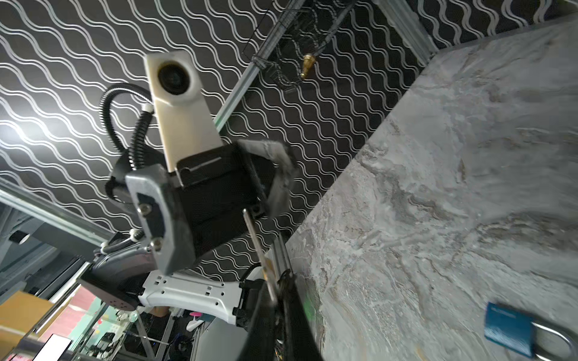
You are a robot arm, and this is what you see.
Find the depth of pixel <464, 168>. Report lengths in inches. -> About 13.8 in.
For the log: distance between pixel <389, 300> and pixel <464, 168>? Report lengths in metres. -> About 0.248 m.
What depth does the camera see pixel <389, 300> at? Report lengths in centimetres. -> About 33.3 cm.
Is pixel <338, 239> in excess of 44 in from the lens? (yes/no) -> No.
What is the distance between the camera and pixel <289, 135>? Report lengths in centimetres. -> About 64.5 cm.
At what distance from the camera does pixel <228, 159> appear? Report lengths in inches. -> About 6.4 in.
